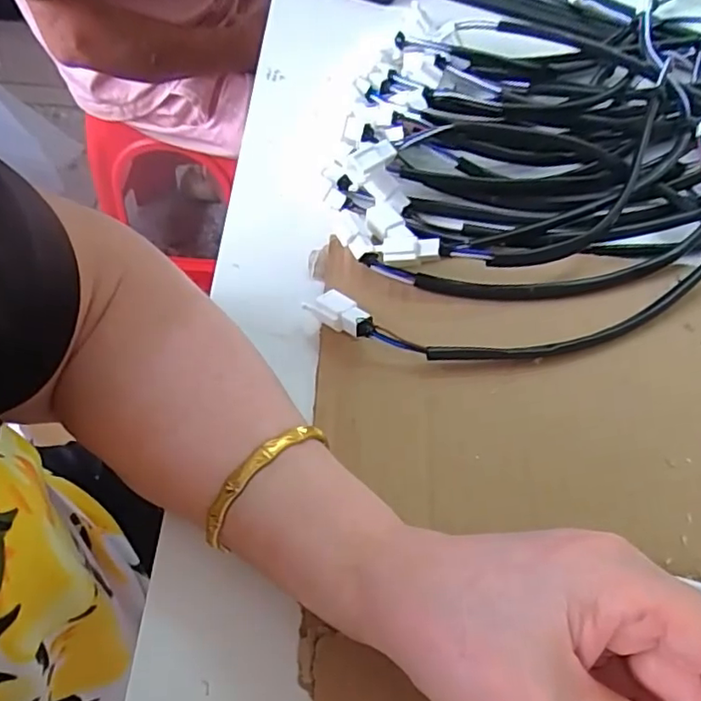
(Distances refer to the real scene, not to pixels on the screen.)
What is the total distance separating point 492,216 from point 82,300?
0.255 meters

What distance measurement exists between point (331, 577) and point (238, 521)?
0.139ft

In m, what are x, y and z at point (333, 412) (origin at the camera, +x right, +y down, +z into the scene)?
(-0.009, 0.032, 0.290)

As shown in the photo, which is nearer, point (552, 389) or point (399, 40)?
point (552, 389)

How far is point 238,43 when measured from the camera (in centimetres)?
84.5

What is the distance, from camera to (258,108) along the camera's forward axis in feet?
1.450

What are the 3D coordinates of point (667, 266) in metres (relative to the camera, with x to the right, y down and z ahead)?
(0.188, -0.048, 0.359)

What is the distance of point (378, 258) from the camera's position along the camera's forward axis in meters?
0.331

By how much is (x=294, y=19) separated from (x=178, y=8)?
1.220ft

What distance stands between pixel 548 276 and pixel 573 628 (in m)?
0.222

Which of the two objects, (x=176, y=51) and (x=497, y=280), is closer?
(x=497, y=280)

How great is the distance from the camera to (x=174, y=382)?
225 millimetres

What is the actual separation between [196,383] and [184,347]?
17 millimetres

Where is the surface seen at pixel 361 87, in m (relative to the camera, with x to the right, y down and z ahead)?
(0.007, -0.181, 0.431)

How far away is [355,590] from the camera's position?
17.8 centimetres

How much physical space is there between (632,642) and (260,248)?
0.270 m

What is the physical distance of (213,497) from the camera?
0.691ft

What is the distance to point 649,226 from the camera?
0.367 m

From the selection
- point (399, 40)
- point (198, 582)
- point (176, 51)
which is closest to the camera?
point (198, 582)

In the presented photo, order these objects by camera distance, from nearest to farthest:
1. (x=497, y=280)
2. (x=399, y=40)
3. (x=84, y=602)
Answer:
(x=84, y=602) → (x=497, y=280) → (x=399, y=40)

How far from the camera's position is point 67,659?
21.9 centimetres

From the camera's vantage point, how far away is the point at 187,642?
22.4cm

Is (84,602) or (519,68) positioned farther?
(519,68)
